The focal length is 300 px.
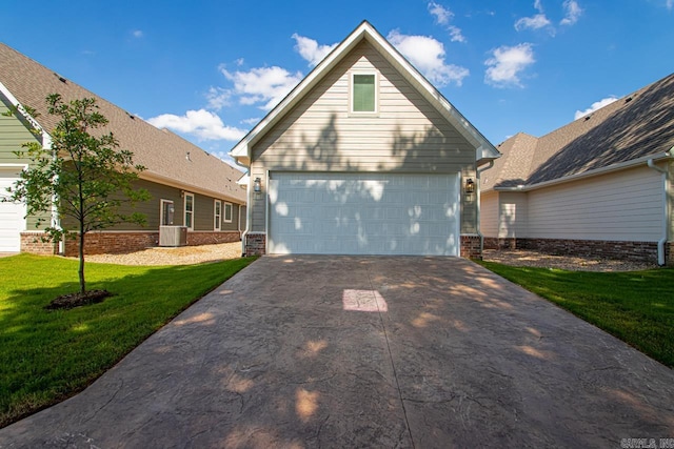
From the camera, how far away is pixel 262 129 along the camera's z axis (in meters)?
8.36

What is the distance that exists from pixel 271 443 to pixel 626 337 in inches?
149

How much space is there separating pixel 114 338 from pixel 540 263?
10.7 metres

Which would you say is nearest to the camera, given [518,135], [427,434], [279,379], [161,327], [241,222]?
[427,434]

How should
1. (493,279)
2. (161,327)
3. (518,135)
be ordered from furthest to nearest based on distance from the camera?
(518,135) → (493,279) → (161,327)

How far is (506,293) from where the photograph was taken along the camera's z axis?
4.88m

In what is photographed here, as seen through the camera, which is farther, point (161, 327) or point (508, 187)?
point (508, 187)

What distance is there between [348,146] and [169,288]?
5698 mm

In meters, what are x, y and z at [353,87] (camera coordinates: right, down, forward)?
(0.47, -3.95, 8.76)

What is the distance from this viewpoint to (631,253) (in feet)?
30.6

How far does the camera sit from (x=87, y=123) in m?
4.92

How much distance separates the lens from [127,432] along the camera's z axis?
1.88m

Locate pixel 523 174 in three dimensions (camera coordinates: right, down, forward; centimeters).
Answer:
(932, -252, 1513)

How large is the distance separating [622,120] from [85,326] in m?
17.1

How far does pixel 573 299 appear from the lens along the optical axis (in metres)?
4.62

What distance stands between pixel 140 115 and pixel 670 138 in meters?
22.6

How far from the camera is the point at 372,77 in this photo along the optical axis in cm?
878

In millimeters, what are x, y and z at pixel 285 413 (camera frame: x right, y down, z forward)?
(-344, 1278, 2045)

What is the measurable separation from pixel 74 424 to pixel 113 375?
1.98 feet

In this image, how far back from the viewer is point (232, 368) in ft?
8.66

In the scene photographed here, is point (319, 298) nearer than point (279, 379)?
No

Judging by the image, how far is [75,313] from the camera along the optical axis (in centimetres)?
404
